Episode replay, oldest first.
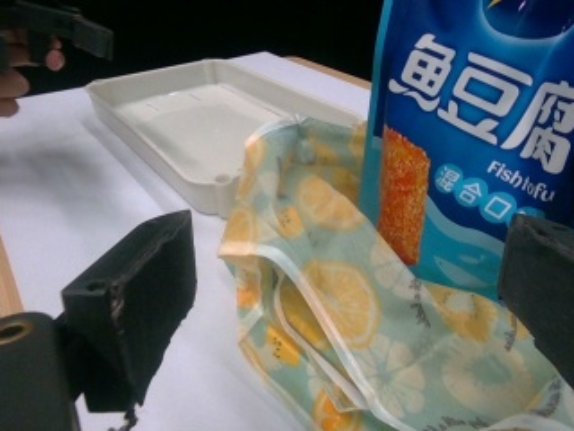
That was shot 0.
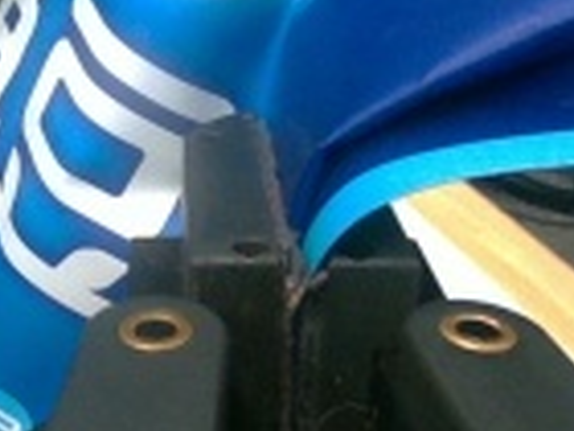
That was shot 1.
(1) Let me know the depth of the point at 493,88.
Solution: Approx. 3 in
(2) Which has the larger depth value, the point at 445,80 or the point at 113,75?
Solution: The point at 113,75
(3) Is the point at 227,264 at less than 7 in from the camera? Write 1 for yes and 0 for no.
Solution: 1
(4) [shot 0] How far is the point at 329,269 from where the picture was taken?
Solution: Approx. 8 in
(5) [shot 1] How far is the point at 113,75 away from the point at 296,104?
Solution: Approx. 1 in
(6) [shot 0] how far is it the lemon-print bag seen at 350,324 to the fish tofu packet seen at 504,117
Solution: Approx. 5 in
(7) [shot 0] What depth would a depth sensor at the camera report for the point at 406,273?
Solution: Approx. 8 in
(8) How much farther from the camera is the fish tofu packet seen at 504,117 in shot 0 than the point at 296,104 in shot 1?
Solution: 3 in
